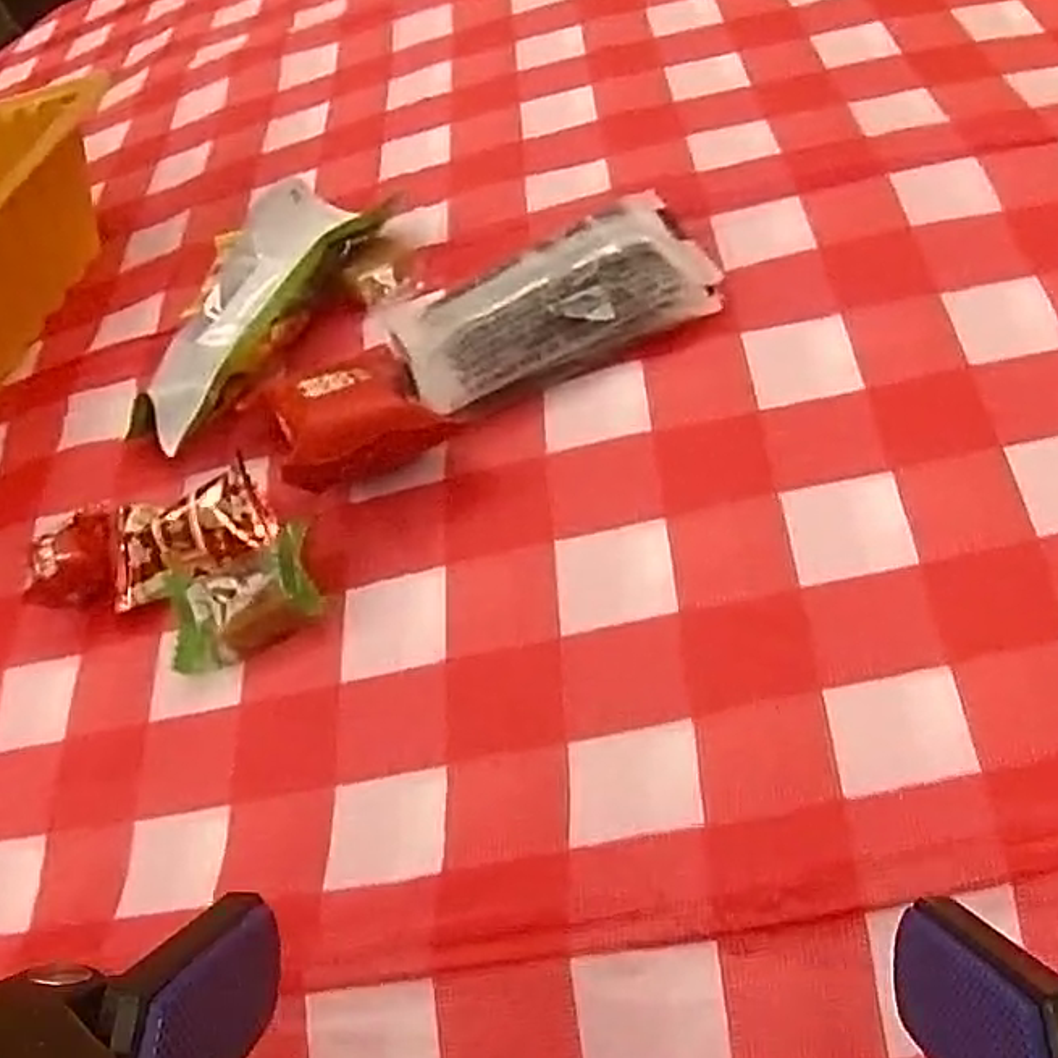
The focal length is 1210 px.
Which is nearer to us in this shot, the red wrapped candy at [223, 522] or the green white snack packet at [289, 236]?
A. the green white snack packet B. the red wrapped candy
B.
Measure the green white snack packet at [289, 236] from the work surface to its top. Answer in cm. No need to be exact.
3 cm
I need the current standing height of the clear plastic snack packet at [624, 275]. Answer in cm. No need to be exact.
2 cm
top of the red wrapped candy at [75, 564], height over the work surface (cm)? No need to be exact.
2 cm
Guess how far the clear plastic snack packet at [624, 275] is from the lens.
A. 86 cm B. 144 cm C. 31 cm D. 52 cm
C.
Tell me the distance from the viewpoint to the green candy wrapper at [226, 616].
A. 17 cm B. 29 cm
B.
